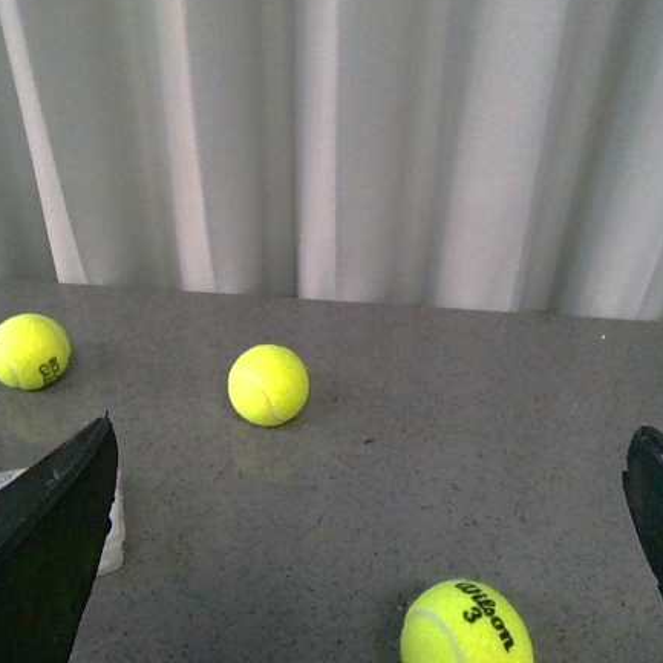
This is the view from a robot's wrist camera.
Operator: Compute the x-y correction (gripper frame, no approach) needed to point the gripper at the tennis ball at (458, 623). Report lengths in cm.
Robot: 7 cm right, 22 cm down
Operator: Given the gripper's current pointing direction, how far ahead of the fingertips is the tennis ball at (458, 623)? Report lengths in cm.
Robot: 11 cm
